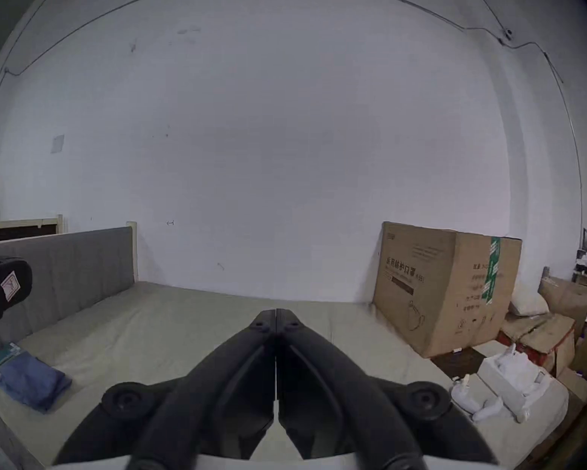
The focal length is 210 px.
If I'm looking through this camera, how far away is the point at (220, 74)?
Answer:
104.5 cm
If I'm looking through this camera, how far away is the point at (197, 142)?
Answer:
108.8 cm
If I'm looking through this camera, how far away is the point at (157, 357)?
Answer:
53.4 cm
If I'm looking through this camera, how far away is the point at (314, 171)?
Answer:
115.3 cm
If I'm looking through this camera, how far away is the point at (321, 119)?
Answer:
112.0 cm
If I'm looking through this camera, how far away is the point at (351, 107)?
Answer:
111.8 cm
